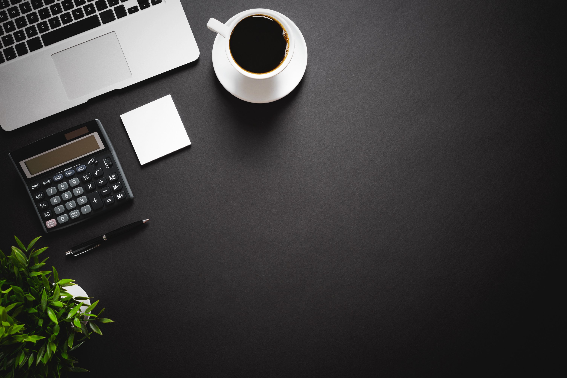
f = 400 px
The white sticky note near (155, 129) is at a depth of 24.2in.
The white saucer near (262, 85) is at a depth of 22.9in.
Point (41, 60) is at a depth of 23.4in.
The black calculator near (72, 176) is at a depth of 23.4in.
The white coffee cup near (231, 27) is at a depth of 20.8in.
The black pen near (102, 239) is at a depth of 23.9in.
